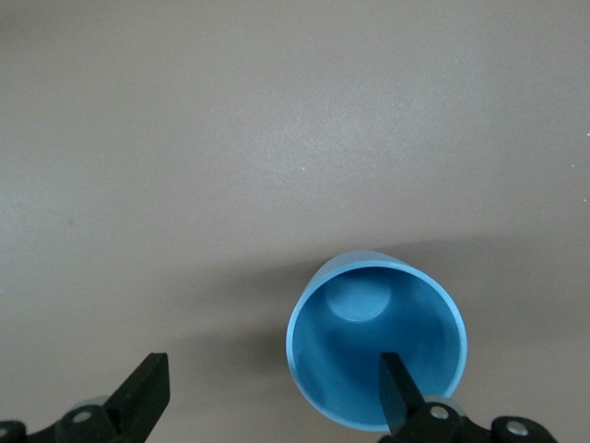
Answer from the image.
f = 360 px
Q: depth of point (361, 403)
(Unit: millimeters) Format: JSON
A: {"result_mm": 196}
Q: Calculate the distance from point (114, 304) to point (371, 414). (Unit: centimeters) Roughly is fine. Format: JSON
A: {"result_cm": 20}
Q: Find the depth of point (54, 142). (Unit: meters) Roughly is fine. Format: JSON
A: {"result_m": 0.26}
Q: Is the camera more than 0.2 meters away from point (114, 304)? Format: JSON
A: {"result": true}
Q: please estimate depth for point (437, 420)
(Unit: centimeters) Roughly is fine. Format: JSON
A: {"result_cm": 10}
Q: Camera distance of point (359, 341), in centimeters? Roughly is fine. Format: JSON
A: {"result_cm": 24}
